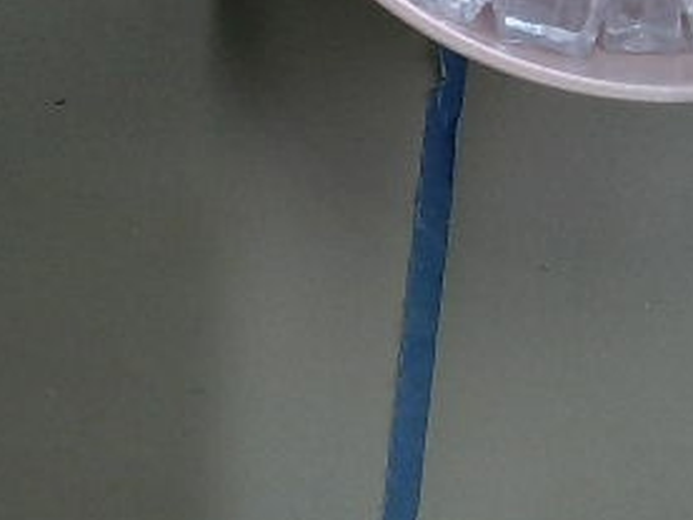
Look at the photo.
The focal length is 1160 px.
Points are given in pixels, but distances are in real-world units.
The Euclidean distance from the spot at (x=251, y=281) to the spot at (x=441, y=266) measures 6 cm.
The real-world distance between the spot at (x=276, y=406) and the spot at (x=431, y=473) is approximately 5 cm.
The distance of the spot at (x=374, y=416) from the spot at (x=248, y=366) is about 4 cm.
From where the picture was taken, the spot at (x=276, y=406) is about 34 cm away.
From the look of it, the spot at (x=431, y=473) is 34 cm from the camera.
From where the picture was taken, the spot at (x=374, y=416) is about 34 cm away.
